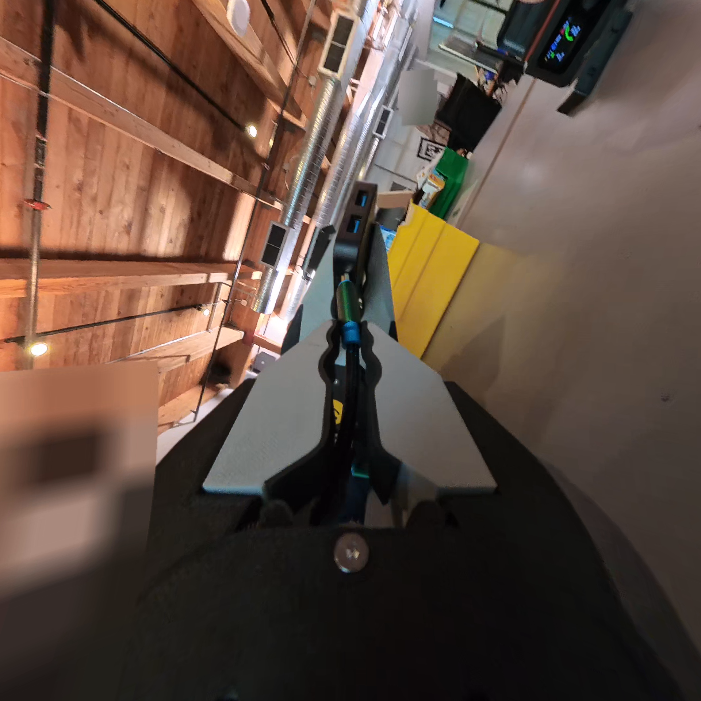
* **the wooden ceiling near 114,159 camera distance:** 2.540 m
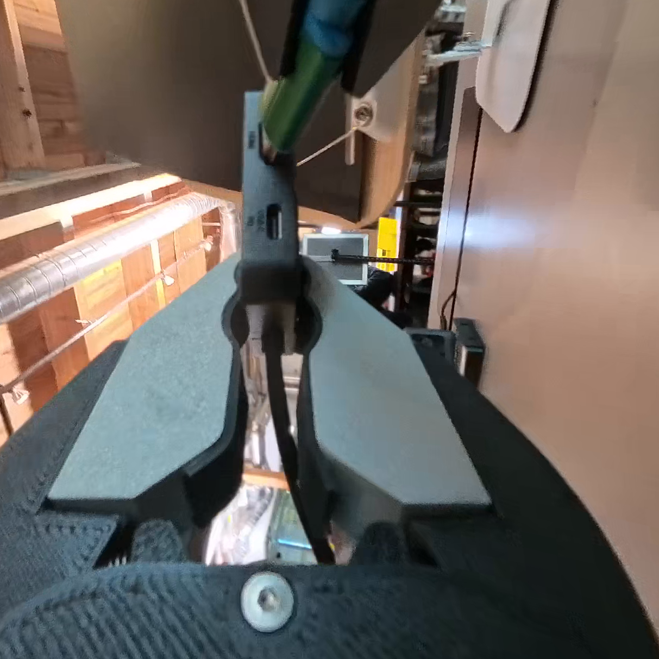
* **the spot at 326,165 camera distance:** 0.269 m
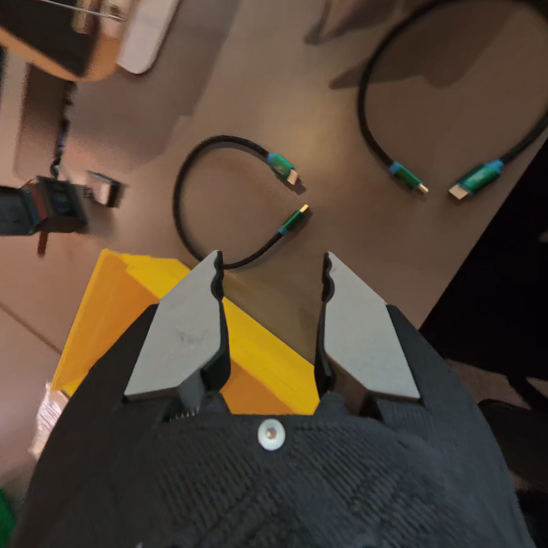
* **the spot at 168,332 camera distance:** 0.079 m
